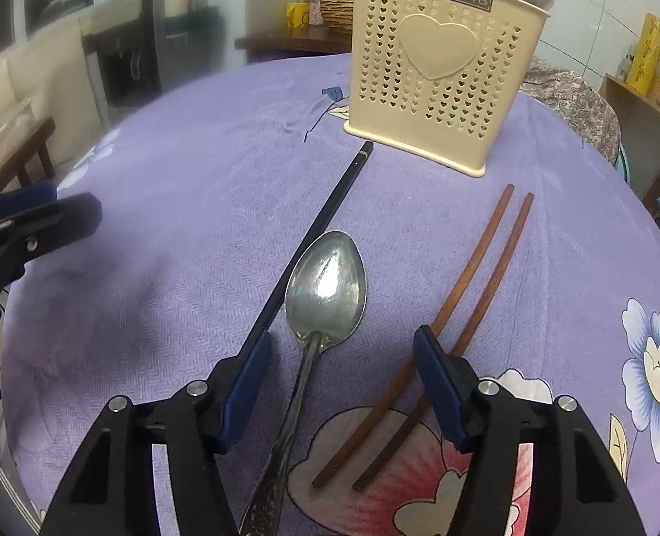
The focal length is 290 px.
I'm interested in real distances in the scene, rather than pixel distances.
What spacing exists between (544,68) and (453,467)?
922 millimetres

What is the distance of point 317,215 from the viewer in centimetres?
17.5

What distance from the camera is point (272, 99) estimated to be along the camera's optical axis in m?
0.280

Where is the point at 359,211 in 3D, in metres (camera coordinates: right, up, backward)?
(0.018, 0.035, -0.179)

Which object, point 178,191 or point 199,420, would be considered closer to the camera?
point 199,420

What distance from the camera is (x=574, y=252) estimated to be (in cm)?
17.0

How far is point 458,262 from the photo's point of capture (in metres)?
0.159

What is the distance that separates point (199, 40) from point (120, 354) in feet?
3.267

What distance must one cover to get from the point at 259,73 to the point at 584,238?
450 millimetres

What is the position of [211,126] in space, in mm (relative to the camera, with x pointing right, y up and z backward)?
(-117, 135, -241)

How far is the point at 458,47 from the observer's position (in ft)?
0.460

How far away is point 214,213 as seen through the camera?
0.172m

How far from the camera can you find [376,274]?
0.151 meters

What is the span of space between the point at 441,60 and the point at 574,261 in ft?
0.594

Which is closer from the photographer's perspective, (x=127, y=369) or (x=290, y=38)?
(x=127, y=369)

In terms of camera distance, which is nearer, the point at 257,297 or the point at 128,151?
the point at 257,297

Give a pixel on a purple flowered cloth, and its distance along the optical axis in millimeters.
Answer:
[177,246], 156 millimeters

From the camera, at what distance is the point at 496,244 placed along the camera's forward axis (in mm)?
169
